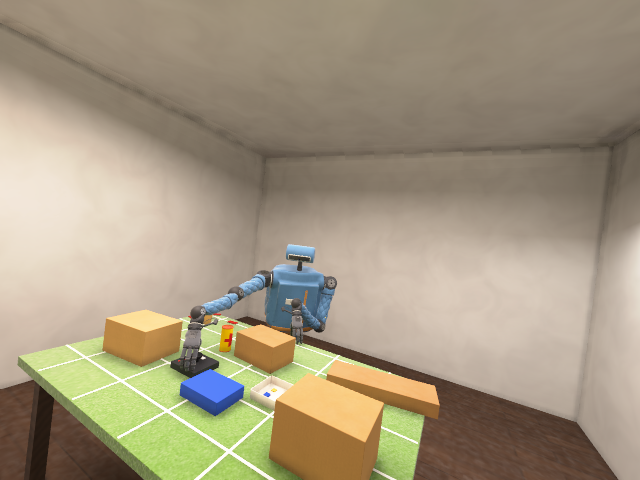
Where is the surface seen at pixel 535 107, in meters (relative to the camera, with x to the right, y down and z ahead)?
(1.598, -0.983, 1.966)

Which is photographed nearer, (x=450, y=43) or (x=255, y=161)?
(x=450, y=43)

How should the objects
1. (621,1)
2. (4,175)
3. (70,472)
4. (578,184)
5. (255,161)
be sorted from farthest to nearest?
(255,161) → (578,184) → (4,175) → (70,472) → (621,1)

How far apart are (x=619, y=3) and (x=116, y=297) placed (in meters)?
3.875

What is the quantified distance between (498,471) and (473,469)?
0.173 metres

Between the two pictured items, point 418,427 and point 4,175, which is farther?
point 4,175

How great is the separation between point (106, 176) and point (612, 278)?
173.56 inches

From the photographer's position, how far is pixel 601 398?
2.119m

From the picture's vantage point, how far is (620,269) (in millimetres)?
2089

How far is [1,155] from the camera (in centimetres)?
182.6

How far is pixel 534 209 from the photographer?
8.702ft

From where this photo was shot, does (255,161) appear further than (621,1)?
Yes

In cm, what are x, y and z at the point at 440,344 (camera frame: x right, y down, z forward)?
(135.3, 117.3, 297.6)

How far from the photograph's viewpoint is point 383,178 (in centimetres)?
336.0

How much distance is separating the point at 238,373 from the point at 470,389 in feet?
8.822

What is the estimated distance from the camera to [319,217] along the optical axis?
374.8 centimetres

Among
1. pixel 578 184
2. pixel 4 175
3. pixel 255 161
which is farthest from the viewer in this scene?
pixel 255 161

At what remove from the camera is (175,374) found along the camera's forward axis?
116.7 cm

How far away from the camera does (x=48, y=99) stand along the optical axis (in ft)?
6.551

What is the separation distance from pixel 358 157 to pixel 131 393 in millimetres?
3267

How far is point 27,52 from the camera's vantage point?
187.8 cm

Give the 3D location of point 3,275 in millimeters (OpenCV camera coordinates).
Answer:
(-2264, 254, 1897)

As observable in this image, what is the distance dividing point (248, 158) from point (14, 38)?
2.330 metres
